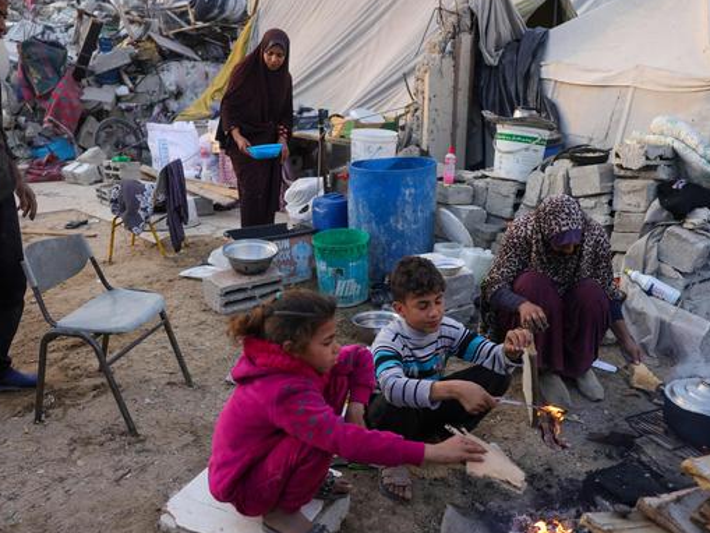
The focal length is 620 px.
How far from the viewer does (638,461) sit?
3057 mm

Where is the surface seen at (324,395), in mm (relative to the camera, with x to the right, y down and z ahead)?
(-120, 503, 2402)

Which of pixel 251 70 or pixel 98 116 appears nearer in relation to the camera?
pixel 251 70

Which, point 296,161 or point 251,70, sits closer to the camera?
point 251,70

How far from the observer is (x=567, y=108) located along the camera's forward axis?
7.07 metres

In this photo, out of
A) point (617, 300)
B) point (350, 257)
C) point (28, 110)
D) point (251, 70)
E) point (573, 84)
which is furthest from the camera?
point (28, 110)

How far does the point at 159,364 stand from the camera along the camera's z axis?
13.3ft

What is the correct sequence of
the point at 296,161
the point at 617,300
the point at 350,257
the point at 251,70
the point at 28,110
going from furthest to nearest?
the point at 28,110, the point at 296,161, the point at 251,70, the point at 350,257, the point at 617,300

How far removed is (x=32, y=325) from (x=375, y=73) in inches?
295

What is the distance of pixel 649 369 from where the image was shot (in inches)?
163

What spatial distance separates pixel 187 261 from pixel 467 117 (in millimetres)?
3929

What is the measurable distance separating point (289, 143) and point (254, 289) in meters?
4.05

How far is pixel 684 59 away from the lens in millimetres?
5913

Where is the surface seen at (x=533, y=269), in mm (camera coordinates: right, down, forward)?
(1029, 21, 3603)

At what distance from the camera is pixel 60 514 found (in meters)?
2.68

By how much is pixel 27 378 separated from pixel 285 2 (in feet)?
36.4

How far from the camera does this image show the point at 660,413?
11.6 ft

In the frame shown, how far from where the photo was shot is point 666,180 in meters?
5.19

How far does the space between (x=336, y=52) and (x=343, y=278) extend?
25.3 ft

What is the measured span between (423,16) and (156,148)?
4.90 metres

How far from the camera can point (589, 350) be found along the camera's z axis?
141 inches

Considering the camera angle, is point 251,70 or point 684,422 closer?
point 684,422

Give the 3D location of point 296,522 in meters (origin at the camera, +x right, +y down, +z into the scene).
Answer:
(-0.22, 0.96, 2.30)
